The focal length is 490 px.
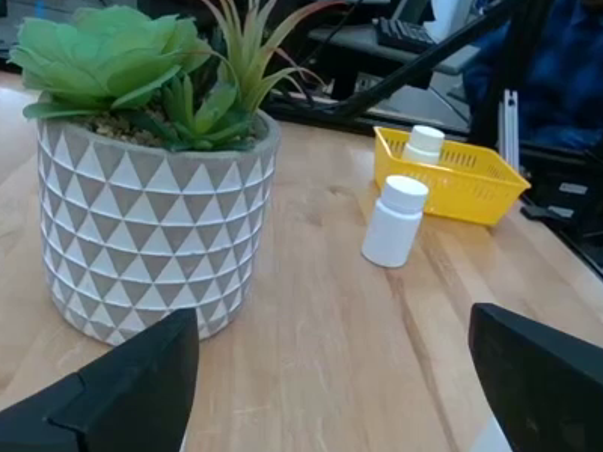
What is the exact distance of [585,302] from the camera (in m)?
0.43

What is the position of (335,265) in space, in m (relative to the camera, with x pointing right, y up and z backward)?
(0.027, -0.033, -0.398)

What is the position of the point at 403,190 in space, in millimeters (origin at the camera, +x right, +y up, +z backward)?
(81, 28, -393)

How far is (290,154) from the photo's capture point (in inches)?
23.83

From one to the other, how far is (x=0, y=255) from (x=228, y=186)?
0.19 metres

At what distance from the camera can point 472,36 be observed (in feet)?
2.28

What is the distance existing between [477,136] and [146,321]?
0.64 metres

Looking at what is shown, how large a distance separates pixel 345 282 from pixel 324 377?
10.5 centimetres

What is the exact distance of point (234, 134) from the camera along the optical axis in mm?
252

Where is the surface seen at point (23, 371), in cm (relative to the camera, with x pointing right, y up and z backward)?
(-14.4, -7.6, -24.6)

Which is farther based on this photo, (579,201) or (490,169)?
(579,201)

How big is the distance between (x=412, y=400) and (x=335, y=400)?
48mm

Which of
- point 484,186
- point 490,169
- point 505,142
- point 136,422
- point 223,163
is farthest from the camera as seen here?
point 505,142

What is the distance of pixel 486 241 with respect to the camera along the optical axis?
49.8cm

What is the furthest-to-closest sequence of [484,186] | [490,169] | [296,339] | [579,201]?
[579,201], [490,169], [484,186], [296,339]

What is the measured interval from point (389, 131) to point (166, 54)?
0.38 m

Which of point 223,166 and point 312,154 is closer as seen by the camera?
point 223,166

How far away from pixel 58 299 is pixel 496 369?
25.5cm

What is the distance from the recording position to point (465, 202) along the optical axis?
0.52 metres

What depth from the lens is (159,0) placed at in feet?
1.17

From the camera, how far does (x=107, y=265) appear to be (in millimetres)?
247

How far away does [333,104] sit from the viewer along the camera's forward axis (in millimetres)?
761

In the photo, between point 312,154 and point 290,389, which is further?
point 312,154
